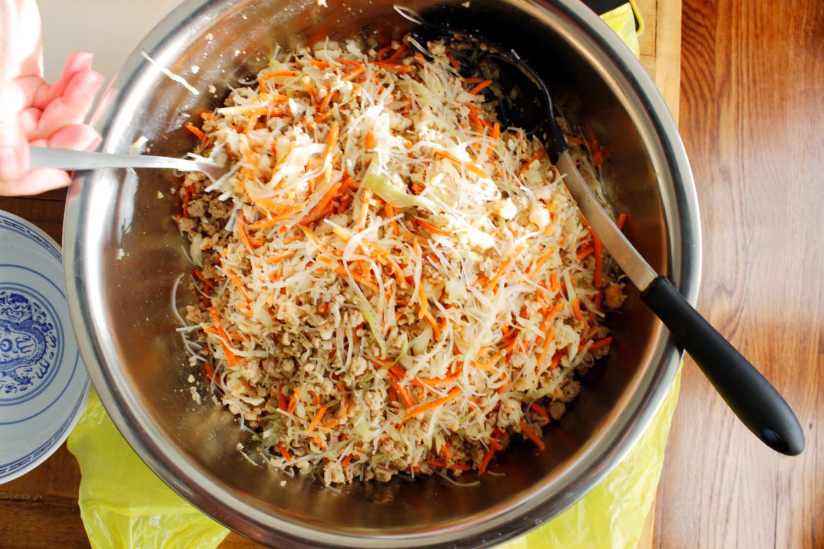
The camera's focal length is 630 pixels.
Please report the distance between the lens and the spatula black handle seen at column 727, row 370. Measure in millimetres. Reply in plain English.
335 millimeters or so.

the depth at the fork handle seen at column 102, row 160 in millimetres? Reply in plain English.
356 millimeters, roughly.

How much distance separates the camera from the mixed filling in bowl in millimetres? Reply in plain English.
Looks like 396 millimeters.

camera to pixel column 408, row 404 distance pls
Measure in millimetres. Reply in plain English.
I'd estimate 404 millimeters.

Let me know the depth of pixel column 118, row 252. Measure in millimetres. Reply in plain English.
Close to 392 millimeters.

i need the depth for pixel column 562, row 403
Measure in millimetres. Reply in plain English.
It's 429 millimeters away.

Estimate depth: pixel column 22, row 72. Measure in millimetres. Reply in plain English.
It's about 401 millimeters away.

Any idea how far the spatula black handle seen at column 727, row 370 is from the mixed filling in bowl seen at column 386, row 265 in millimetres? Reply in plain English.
The distance is about 203 millimeters.

